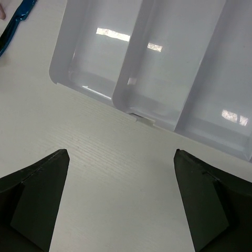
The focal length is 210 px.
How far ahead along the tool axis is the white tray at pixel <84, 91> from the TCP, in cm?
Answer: Approx. 15.0 centimetres
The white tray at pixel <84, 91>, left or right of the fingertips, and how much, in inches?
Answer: Left 2.0 inches
